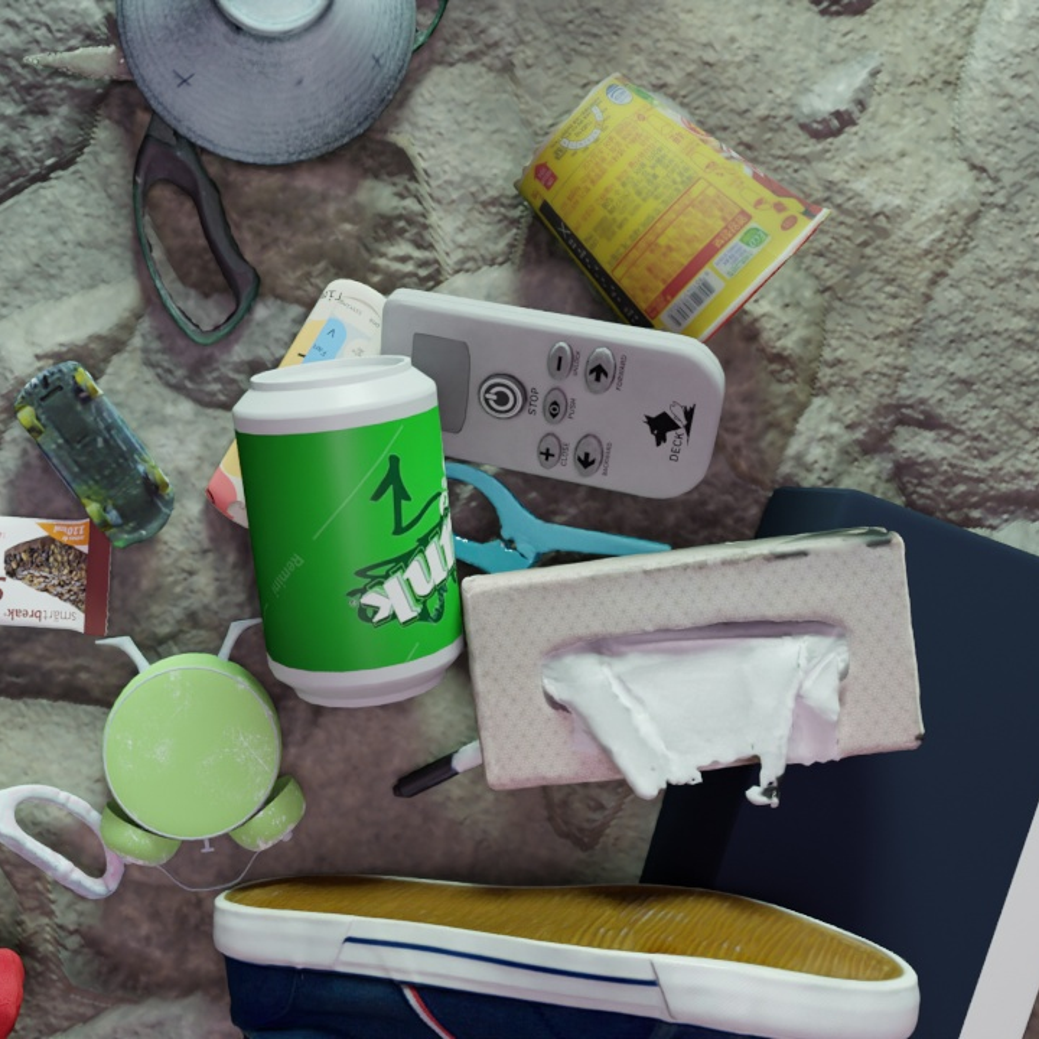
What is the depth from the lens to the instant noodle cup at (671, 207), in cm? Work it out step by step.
Edge pixels: (543, 143), (759, 287)
Physical span across the view ≈ 11.6 cm
Span in pixels = √((759 − 543)² + (287 − 143)²) = 260 px
Focal length ≈ 1320 px
Distance = focal length × physical span / span in pixels = 1320 × 11.6 / 260 = 58.9 cm
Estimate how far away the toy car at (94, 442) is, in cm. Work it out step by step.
Edge pixels: (37, 374), (155, 536)
Physical span across the view ≈ 9.1 cm
Span in pixels = √((155 − 37)² + (536 − 374)²) = 200 px
Distance = focal length × physical span / span in pixels = 1320 × 9.1 / 200 = 60.1 cm
